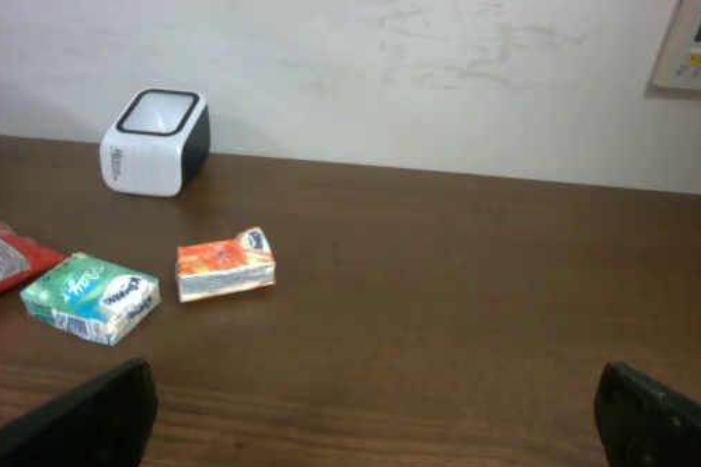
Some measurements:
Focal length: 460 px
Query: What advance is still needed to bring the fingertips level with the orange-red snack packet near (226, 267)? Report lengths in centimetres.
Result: 23.5
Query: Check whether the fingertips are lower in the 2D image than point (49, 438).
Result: No
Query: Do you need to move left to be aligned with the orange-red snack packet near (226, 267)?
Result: Yes
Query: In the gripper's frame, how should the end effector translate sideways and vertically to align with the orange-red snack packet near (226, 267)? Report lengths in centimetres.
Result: 11.6 to the left, 11.2 down
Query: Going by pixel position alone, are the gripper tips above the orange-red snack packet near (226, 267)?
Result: No
